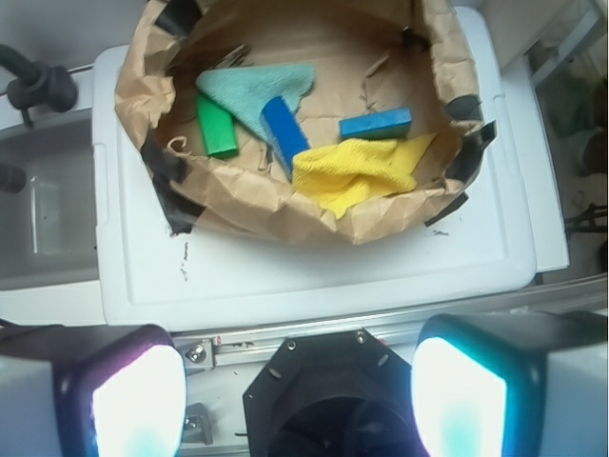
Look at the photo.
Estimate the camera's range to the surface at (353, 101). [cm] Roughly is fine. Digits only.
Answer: 31
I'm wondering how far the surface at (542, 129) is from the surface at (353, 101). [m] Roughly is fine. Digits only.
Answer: 0.21
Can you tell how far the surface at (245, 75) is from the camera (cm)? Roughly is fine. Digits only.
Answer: 29
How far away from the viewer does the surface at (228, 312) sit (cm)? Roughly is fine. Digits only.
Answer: 31
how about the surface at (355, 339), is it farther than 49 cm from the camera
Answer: No
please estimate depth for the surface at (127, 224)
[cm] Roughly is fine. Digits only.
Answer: 32
